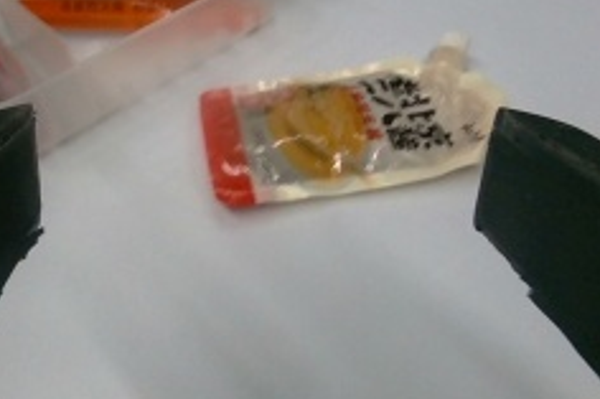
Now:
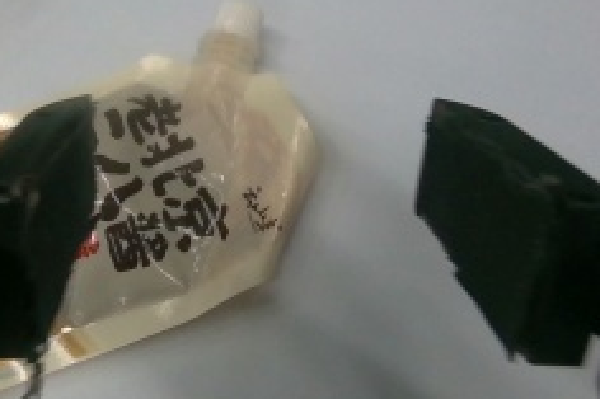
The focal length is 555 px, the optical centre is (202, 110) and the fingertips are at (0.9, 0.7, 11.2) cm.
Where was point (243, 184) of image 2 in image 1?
[461, 122]
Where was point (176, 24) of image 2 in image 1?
[404, 43]
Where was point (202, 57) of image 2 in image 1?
[432, 60]
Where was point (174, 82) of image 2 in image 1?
[413, 71]
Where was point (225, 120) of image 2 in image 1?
[447, 92]
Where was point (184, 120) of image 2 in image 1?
[422, 90]
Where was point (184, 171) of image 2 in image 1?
[424, 114]
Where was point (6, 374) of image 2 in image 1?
[339, 188]
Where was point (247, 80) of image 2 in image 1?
[460, 74]
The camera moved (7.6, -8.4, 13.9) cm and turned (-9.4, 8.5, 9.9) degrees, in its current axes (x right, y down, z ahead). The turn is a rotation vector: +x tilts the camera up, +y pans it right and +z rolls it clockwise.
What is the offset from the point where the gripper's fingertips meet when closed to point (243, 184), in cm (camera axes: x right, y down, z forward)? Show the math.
Match in image 1: (461, 122)
Lens distortion: small
Without the rotation = (461, 122) rotated by (9.4, -8.5, -9.9) degrees = (361, -4)
Shift in y = -4 - 184 = -188 px
Pixels from centre = -4 - 110 = -114 px
Depth = (focal length * move down - pixels from centre * move ahead) / shift = (555 * (-8.4) - (-114) * 13.9) / (-188) = (-4662 - (-1584.6)) / (-188) = -3077.4 / (-188) = 16.4 cm
Right of the camera = (x - centre x) * depth / focal length = (243 - 202) * 16.4 / 555 = 1.2 cm
Down from the camera = (y - centre y) * depth / focal length = (184 - 110) * 16.4 / 555 = 2.2 cm
From the fingertips = (right, down, depth) - fingertips = (1.2, 2.2, 16.4) - (0.9, 0.7, 11.2) = (0.3, 1.5, 5.2) cm
Is that point where the fingertips would close? no
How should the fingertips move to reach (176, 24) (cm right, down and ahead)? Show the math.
Match in image 1: (404, 43)
Lens distortion: small
Without the rotation = (404, 43) rotated by (9.4, -8.5, -9.9) degrees = (299, -74)
Shift in x = 299 - 176 = 123 px
Pixels from centre = 299 - 202 = 97 px
Depth = (focal length * move right - pixels from centre * move ahead) / shift = (555 * 7.6 - 97 * 13.9) / 123 = (4218 - 1348.3) / 123 = 2869.7 / 123 = 23.3 cm
Right of the camera = (x - centre x) * depth / focal length = (176 - 202) * 23.3 / 555 = -1.1 cm
Down from the camera = (y - centre y) * depth / focal length = (24 - 110) * 23.3 / 555 = -3.6 cm
From the fingertips = (right, down, depth) - fingertips = (-1.1, -3.6, 23.3) - (0.9, 0.7, 11.2) = (-2.0, -4.3, 12.1) cm
Is that point where the fingertips would close? no
